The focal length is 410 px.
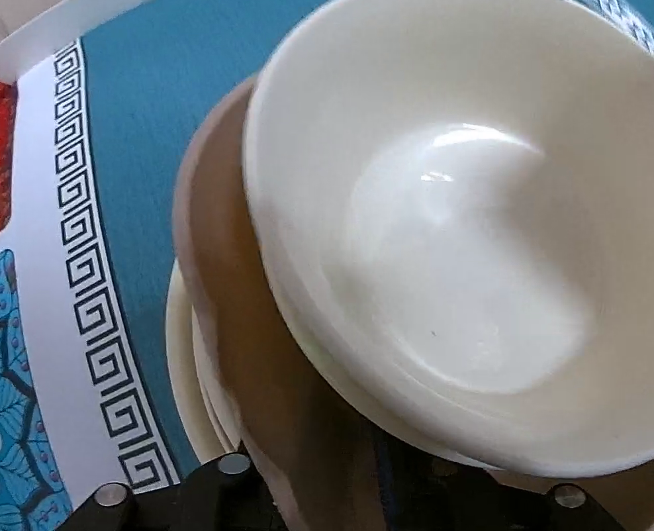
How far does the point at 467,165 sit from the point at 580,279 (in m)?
0.054

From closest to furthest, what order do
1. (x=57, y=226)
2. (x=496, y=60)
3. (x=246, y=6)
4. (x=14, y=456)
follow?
(x=496, y=60) → (x=14, y=456) → (x=57, y=226) → (x=246, y=6)

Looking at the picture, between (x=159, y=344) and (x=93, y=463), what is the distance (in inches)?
2.66

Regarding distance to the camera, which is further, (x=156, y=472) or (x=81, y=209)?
(x=81, y=209)

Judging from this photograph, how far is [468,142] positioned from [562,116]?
0.035m

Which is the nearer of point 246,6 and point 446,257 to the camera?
point 446,257

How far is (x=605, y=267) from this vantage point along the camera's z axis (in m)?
0.112

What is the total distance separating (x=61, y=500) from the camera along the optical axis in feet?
0.456

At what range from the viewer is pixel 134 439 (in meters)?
0.151

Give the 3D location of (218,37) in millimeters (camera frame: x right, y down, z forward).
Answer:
(-74, -156, 235)

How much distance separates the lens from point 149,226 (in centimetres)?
18.9

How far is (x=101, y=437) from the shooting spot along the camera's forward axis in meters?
0.151

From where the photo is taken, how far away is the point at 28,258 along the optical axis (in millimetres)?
183

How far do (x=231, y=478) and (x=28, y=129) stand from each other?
0.915 ft

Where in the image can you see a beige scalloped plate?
(268, 383)

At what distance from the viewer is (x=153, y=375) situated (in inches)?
6.35

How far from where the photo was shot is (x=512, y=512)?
0.208 feet

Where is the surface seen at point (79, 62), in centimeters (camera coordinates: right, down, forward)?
(-18.7, -15.8, 23.4)
